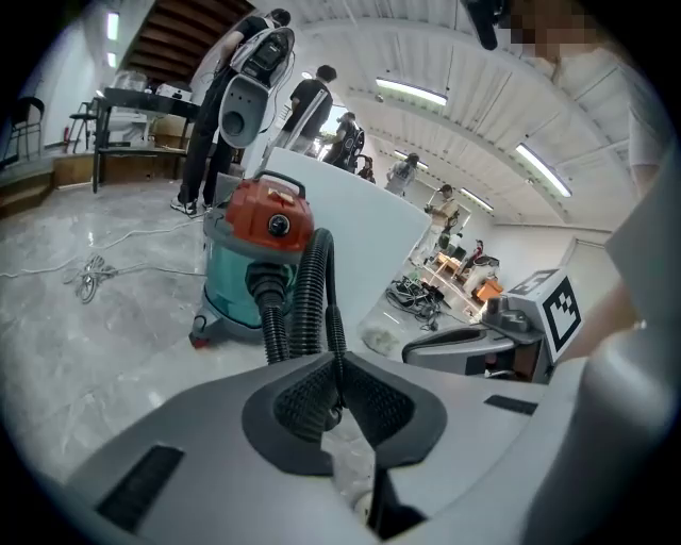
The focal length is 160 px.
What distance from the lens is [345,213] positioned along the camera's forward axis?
0.561 metres

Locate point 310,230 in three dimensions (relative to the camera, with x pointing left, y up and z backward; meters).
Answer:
(0.067, 0.103, -0.362)

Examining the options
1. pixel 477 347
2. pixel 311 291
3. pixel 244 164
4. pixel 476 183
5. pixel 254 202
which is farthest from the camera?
pixel 476 183

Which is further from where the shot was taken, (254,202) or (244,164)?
(244,164)

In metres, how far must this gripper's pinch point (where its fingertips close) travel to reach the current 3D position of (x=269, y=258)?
0.259

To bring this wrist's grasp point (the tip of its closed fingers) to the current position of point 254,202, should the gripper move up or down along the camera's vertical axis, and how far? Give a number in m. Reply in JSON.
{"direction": "up", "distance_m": 0.194}

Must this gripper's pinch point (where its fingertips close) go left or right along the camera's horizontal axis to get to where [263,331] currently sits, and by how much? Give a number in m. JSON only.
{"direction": "left", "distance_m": 0.133}

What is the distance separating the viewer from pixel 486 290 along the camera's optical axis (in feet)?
10.031

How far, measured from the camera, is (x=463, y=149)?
8.432 ft

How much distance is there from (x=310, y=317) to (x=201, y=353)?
42.4cm

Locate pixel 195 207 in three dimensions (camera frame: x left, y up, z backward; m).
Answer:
(1.121, 0.533, -0.955)

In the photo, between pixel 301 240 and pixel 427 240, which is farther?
pixel 427 240

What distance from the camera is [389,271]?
583 millimetres

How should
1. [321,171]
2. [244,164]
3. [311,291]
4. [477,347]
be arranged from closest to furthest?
[477,347] < [311,291] < [321,171] < [244,164]

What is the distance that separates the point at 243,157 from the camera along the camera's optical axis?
2.094 meters

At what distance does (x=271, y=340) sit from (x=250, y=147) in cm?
309.3

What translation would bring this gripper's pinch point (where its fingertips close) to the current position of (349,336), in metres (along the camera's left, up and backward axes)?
(-0.038, -0.219, -0.574)

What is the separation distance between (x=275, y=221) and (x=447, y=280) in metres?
4.120

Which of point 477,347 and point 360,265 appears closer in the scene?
point 477,347

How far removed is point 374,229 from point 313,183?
0.956 ft

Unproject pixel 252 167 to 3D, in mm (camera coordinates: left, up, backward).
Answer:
(1490, 1861, -2289)

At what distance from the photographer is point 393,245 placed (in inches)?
21.42

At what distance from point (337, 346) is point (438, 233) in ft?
9.783

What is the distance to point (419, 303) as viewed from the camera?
115.6cm

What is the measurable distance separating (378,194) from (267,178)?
0.491 meters

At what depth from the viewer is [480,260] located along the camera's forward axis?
120.17 inches

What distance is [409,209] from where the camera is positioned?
19.20 inches
